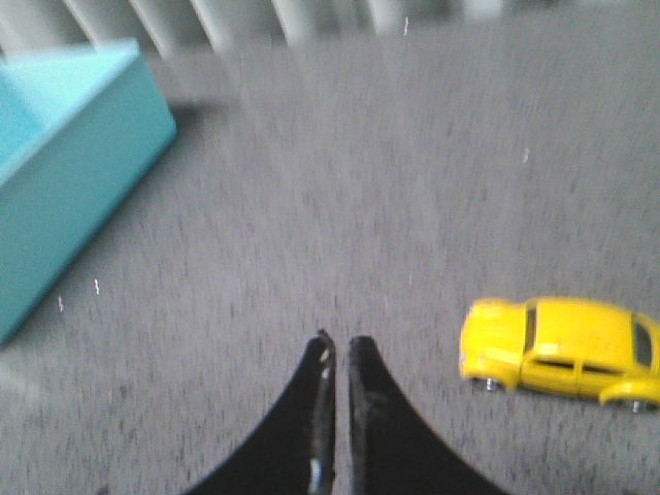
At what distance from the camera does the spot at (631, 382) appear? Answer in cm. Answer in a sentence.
The spot at (631, 382) is at a depth of 23.8cm.
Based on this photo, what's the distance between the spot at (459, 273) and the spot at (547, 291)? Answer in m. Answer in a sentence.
A straight line from the spot at (459, 273) to the spot at (547, 291) would be 0.053m long.
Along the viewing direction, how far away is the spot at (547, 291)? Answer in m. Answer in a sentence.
Looking through the camera, the spot at (547, 291) is about 0.306m away.
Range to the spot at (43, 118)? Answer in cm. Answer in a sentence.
The depth of the spot at (43, 118) is 62.9cm.
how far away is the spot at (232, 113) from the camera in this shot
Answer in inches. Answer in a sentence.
The camera sees the spot at (232, 113) at a depth of 21.5in.
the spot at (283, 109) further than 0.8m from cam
no
